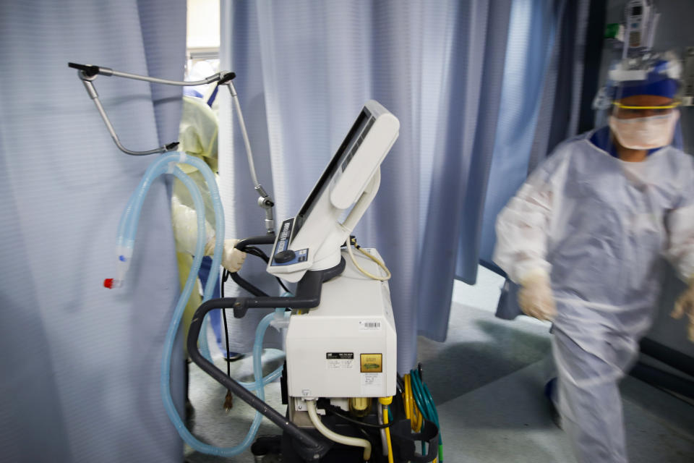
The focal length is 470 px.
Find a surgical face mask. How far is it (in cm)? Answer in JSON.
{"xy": [645, 131], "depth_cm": 136.5}
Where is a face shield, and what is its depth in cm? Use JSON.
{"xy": [640, 103], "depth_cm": 136.0}
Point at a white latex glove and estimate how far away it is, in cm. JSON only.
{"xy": [537, 296], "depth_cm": 134.7}
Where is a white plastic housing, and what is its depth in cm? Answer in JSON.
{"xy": [344, 338], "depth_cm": 109.3}
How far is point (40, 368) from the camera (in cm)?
126.7
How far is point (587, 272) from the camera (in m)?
1.454
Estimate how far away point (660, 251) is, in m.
1.422
